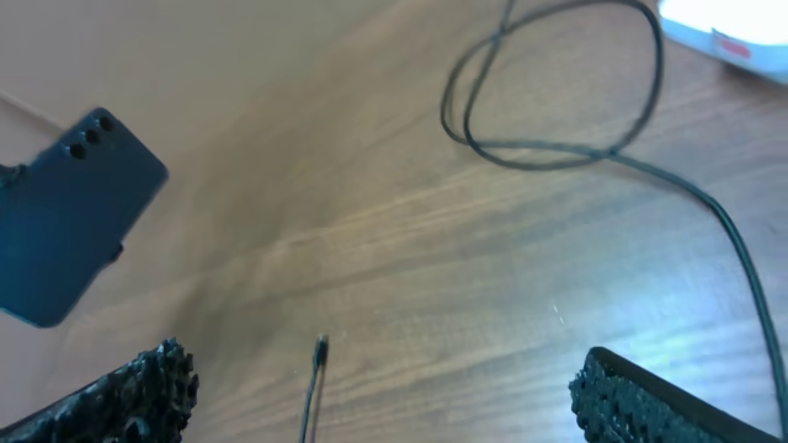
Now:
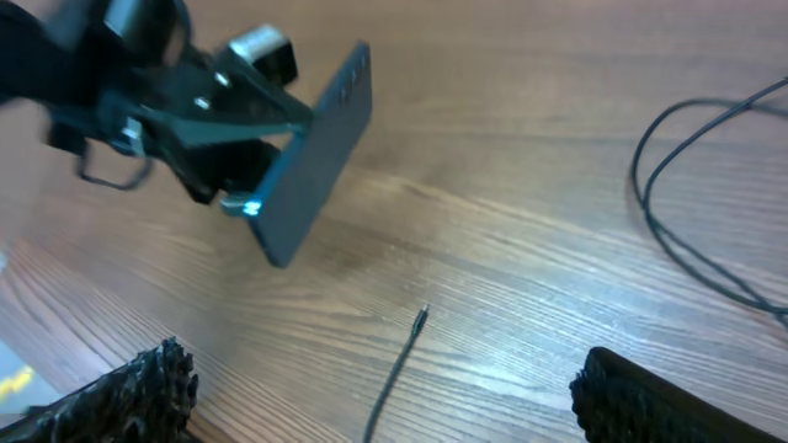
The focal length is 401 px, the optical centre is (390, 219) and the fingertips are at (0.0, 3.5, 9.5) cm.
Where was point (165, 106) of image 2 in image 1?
out of view
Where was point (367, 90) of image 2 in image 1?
[129, 143]
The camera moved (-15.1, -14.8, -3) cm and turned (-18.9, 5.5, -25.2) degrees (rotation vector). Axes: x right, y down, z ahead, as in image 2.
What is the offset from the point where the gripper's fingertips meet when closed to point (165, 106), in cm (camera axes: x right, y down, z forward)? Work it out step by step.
Match in image 1: out of view, so can't triangulate
Depth: about 22.1 cm
Right of the camera = (x - centre x) * depth / focal length = (165 - 390) * 22.1 / 401 = -12.4 cm
Down from the camera = (y - centre y) * depth / focal length = (106 - 219) * 22.1 / 401 = -6.2 cm
Offset = (right, down, depth) - fingertips = (-12.4, -6.2, 22.1) - (0.0, 3.5, 9.5) = (-12.4, -9.7, 12.6) cm
Is that point where the fingertips would close? no
